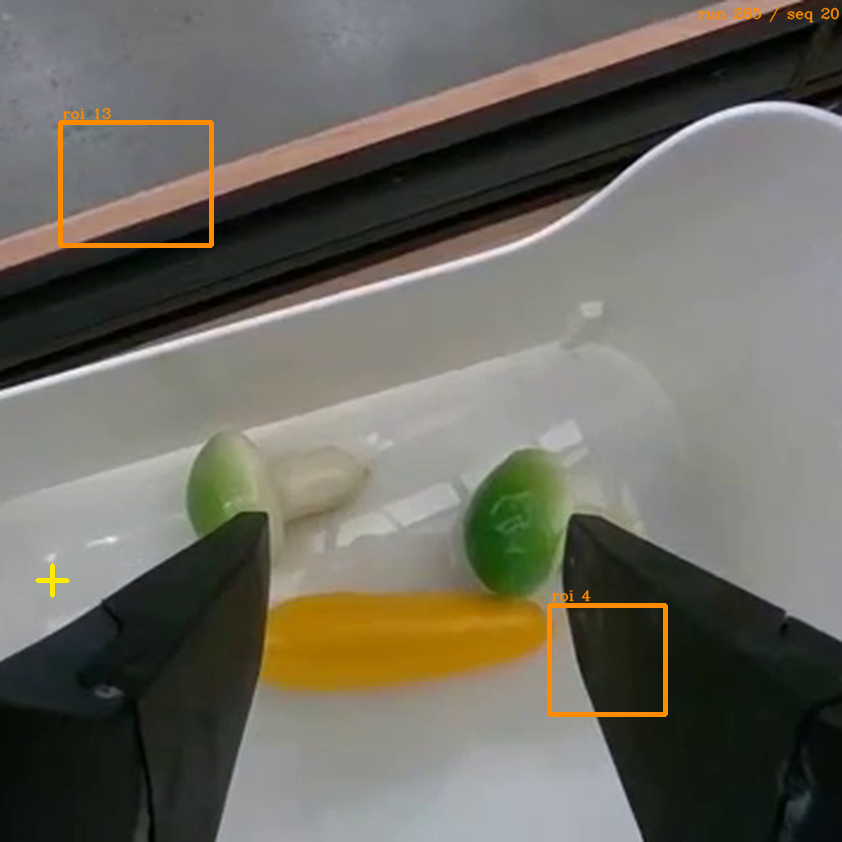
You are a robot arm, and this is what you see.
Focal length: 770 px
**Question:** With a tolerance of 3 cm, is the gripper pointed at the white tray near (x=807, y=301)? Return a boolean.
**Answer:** False

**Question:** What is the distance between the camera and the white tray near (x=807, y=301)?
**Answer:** 12.0 cm

